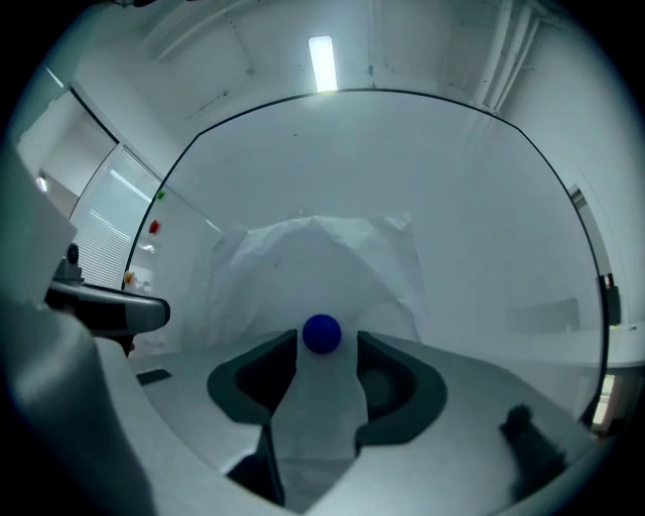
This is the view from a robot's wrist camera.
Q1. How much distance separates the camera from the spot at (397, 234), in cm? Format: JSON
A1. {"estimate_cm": 13.4}

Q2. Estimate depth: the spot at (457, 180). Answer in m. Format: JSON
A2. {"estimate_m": 0.146}

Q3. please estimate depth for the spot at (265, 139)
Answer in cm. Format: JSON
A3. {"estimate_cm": 22.7}

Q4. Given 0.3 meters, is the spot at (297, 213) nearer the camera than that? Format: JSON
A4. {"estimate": true}

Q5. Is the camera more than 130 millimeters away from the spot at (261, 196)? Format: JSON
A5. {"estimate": true}

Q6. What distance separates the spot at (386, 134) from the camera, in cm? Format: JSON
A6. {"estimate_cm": 18.8}

